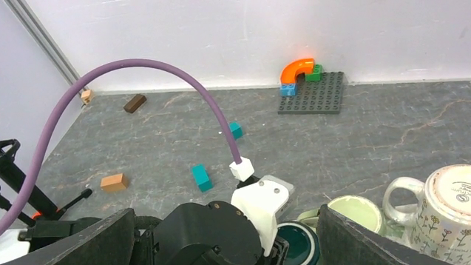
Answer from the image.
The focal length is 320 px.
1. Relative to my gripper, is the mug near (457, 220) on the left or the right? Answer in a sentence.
Compared with the jaws, the mug near (457, 220) is off to the right.
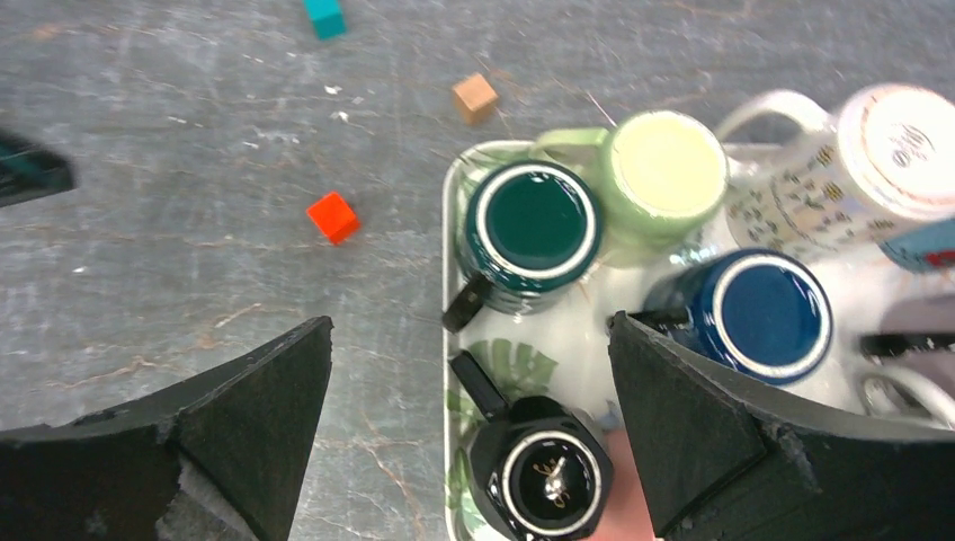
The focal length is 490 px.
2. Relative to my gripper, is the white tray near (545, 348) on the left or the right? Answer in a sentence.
Compared with the jaws, the white tray is off to the right.
